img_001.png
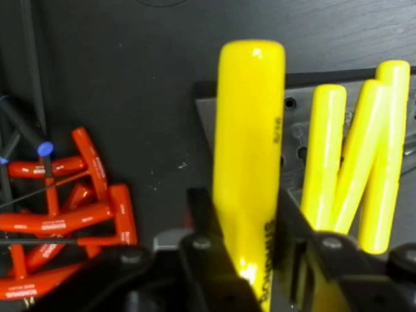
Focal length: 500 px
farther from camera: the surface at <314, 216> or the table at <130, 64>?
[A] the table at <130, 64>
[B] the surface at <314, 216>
[A]
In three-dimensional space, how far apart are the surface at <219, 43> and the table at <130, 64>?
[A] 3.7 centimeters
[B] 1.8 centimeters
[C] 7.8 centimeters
[C]
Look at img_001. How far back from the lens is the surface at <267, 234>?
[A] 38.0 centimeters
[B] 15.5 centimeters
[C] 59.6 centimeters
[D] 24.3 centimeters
[B]
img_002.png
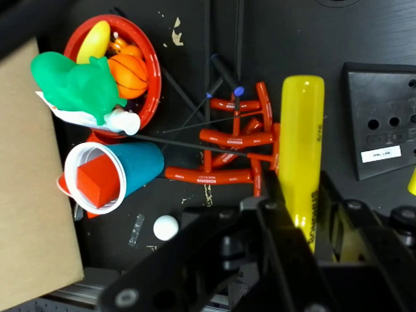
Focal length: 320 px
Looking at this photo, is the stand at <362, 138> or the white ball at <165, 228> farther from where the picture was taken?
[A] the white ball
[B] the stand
[A]
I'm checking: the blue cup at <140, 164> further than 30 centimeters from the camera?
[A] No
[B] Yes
[B]
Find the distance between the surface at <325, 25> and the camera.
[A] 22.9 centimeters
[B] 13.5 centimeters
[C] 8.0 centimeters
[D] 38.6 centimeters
[D]
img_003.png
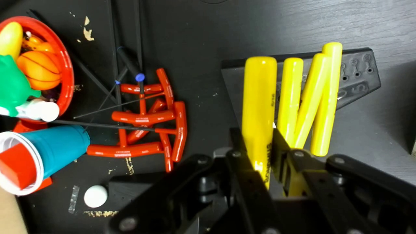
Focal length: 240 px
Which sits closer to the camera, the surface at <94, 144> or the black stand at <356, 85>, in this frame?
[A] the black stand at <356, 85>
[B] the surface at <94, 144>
[A]
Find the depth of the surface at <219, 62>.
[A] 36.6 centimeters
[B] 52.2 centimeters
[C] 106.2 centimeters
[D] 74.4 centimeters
[A]
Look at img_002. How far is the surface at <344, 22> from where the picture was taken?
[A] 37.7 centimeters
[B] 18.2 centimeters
[A]
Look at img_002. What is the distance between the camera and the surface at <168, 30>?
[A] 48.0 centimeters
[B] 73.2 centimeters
[A]
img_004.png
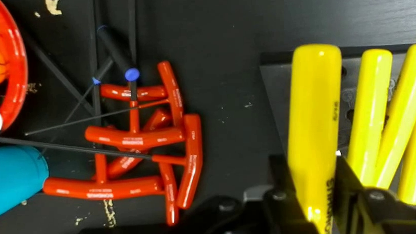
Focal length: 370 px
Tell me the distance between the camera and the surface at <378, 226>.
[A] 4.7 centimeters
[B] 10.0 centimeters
[B]
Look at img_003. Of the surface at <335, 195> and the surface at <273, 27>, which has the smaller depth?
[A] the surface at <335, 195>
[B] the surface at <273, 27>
[A]
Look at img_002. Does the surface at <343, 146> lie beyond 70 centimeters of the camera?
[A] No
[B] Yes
[A]
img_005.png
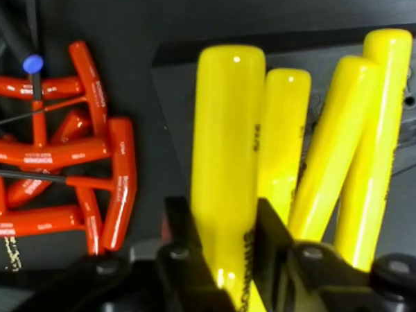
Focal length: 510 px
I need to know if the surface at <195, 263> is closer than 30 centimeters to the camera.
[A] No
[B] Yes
[B]
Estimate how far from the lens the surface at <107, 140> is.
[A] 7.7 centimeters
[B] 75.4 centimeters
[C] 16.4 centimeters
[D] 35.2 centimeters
[D]
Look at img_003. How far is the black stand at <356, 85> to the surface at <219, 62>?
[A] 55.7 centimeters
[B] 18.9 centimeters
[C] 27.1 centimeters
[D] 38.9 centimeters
[B]
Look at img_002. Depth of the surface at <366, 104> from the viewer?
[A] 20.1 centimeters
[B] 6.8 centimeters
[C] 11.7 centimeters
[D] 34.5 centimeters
[D]
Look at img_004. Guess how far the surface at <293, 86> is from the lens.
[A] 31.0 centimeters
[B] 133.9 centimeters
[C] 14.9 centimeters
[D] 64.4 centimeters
[C]
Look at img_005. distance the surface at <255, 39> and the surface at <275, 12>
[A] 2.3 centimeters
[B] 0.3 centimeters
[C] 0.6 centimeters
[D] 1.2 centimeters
[A]
